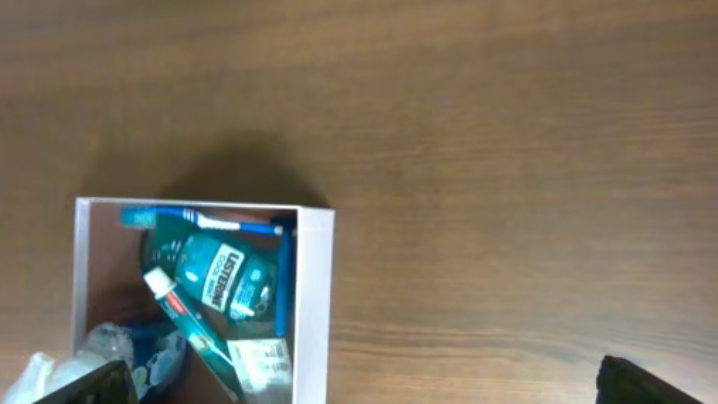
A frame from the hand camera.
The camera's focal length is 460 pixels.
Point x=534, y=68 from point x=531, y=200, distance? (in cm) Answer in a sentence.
The distance is about 11.2 cm.
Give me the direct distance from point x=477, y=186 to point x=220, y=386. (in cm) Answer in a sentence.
That's roughly 30.4 cm.
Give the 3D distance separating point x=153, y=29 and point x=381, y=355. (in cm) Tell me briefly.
39.3 cm
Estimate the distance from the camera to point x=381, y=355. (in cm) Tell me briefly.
Depth: 40.7 cm.
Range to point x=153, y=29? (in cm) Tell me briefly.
Close to 46.9 cm.
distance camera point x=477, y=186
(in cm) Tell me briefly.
Approximately 39.8 cm.
